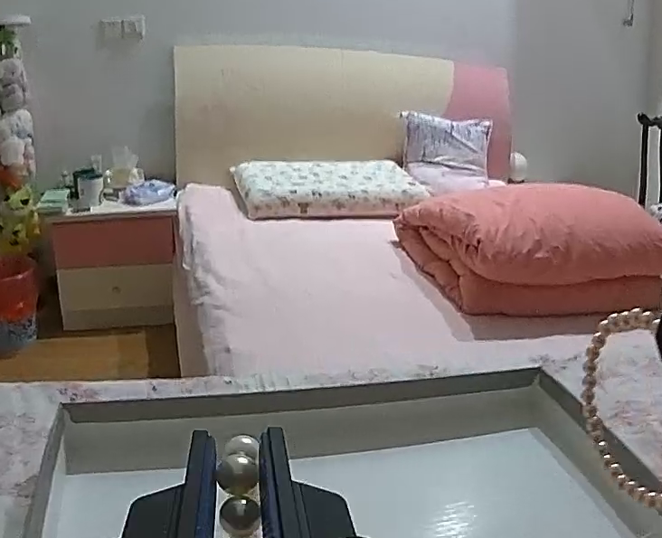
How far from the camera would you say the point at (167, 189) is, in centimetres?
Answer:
198.8
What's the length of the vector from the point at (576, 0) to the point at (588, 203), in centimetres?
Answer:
170.0
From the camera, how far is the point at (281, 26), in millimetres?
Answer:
2078
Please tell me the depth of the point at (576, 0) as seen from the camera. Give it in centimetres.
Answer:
241.9
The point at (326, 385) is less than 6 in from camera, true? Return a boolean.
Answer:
false
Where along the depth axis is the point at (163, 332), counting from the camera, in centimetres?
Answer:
194.2
